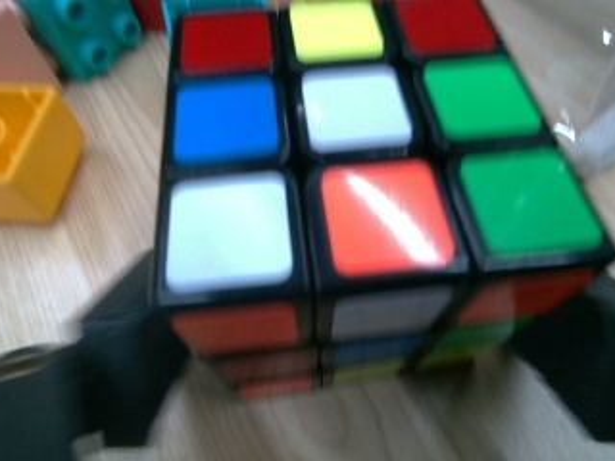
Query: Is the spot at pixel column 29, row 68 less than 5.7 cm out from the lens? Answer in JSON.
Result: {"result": false}
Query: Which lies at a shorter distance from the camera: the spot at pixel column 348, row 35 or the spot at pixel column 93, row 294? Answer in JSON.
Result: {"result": "spot at pixel column 348, row 35"}
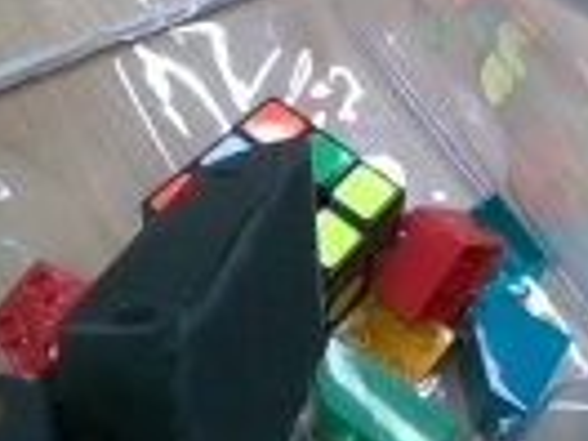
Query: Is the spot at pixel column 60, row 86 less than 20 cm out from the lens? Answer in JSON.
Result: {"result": false}
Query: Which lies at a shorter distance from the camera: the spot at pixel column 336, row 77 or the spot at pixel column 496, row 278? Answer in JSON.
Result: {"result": "spot at pixel column 496, row 278"}
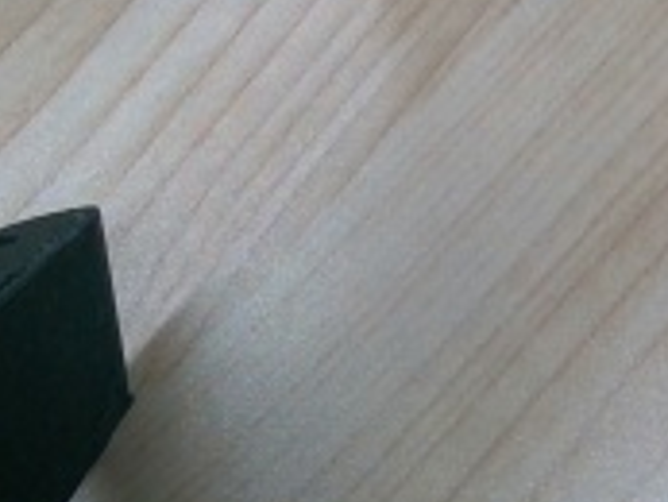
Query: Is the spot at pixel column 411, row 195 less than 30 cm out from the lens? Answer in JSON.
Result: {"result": true}
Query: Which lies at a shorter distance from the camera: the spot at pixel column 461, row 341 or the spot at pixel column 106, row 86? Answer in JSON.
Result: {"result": "spot at pixel column 461, row 341"}
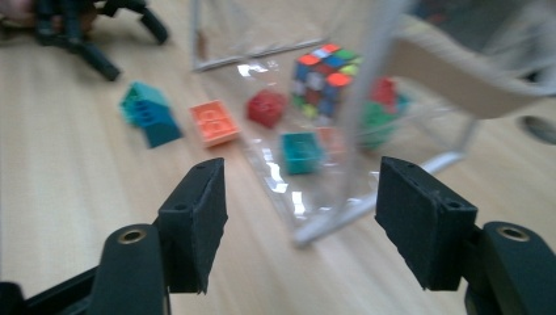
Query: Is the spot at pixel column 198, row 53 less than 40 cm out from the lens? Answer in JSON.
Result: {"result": true}
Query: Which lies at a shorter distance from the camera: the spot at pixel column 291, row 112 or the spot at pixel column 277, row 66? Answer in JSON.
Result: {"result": "spot at pixel column 291, row 112"}
